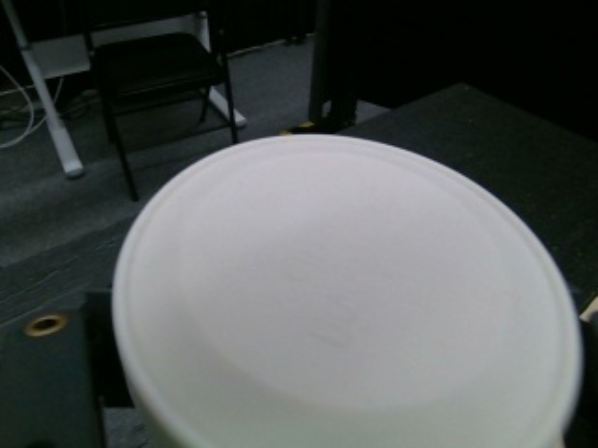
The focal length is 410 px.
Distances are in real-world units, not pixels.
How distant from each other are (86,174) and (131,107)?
0.33 metres

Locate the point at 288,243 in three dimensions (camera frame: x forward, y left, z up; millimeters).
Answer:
(78, 2, -4)

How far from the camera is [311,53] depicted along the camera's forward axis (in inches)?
99.30

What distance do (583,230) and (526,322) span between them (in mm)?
237

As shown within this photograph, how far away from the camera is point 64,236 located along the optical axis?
1374 mm

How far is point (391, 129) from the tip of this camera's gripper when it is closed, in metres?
0.25

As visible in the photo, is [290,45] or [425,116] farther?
[290,45]

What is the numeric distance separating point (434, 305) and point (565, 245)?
0.23 metres

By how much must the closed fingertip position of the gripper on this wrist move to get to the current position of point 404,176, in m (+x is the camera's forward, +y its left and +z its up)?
(-0.020, -0.021, 0.018)

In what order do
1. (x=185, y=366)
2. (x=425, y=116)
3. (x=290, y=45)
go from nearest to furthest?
(x=185, y=366)
(x=425, y=116)
(x=290, y=45)

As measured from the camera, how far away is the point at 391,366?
63 mm

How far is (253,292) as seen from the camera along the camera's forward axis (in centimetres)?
7.0

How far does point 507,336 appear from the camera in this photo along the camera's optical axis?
0.222 ft

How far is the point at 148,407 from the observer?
0.06 metres

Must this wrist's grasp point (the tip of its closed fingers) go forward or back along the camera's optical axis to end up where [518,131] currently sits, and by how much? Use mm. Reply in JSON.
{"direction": "forward", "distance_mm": 228}

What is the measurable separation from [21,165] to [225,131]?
2.882 feet

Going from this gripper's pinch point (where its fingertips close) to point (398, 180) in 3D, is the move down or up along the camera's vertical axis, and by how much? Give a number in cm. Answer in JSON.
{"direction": "up", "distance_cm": 1.7}

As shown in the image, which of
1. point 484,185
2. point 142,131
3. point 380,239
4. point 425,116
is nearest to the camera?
point 380,239

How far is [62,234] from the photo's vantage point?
137.8cm

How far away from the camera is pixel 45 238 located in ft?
4.47

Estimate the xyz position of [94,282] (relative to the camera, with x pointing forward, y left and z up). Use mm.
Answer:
(211, 110, -32)

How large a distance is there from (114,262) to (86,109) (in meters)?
2.09

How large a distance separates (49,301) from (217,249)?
17.2 centimetres

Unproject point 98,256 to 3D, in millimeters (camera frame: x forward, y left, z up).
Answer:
(224, 114, -19)

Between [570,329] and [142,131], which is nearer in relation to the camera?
[570,329]

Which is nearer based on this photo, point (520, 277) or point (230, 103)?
point (520, 277)

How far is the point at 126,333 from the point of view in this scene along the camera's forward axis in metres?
0.06
